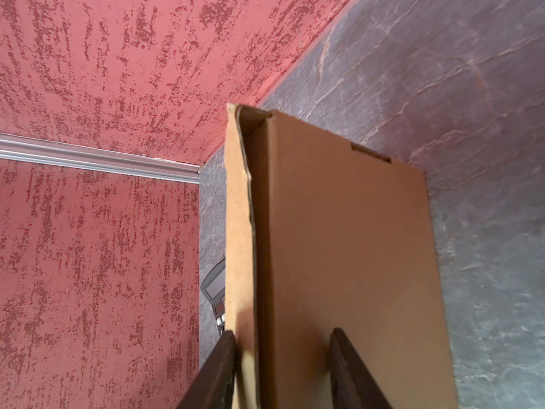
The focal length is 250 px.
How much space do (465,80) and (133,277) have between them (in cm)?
62.2

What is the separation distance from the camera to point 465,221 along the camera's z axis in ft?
0.516

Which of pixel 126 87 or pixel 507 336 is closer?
pixel 507 336

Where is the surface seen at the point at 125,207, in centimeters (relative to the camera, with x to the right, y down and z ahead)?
(-33.1, 0.6, 57.9)

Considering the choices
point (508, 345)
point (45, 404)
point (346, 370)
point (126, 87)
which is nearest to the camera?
point (346, 370)

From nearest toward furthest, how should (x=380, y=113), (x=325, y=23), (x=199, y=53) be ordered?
(x=380, y=113) → (x=325, y=23) → (x=199, y=53)

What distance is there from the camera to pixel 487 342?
145 mm

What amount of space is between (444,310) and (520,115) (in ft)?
0.391

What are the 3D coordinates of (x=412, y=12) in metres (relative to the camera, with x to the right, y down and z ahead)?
(0.112, -0.144, 0.195)

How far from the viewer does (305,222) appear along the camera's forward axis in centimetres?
9.9

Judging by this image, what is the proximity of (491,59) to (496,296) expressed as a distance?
5.29 inches

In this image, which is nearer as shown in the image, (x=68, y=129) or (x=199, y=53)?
(x=199, y=53)

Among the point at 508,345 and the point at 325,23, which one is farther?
the point at 325,23

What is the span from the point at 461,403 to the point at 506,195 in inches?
4.79

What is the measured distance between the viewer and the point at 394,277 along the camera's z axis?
5.25 inches

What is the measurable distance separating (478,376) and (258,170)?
0.573ft

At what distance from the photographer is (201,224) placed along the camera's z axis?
0.578 m

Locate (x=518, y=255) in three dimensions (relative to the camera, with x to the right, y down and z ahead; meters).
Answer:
(0.136, 0.026, 0.135)

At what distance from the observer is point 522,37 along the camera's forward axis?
139 mm

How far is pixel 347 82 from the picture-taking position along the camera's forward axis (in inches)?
9.72

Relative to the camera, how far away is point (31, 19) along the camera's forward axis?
273 mm

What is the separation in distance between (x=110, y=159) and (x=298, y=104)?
461 millimetres

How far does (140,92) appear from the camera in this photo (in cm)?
39.3
